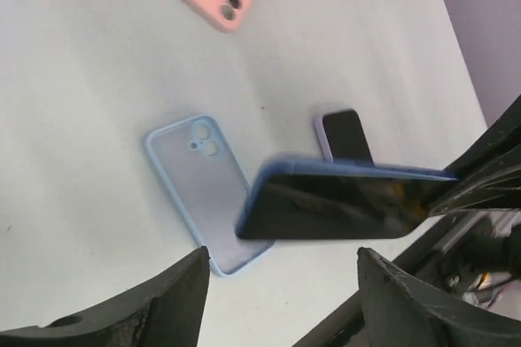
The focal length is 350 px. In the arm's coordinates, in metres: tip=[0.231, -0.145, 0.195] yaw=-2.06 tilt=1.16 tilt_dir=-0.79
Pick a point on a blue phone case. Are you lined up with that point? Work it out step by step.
Blue phone case: pixel (290, 164)
Going straight down, the gripper lands at: (163, 269)
Gap right in the image: about 0.013 m
Gap up in the image: about 0.048 m
Image right, in the arm's axes = (cos(yaw), sin(yaw)) = (cos(-2.06), sin(-2.06)) = (-0.470, -0.883)
Image up, in the arm's axes = (-sin(yaw), cos(yaw)) = (0.883, -0.470)
Move = gap right * image right + gap up * image up = 0.013 * (-0.470, -0.883) + 0.048 * (0.883, -0.470) = (0.036, -0.034) m
Target = tip + move = (0.231, -0.145) + (0.036, -0.034) = (0.267, -0.179) m
Distance to move = sqrt(0.036^2 + (-0.034)^2) = 0.050 m
Lined up (within 0.02 m)? 0.050 >= 0.02, so no
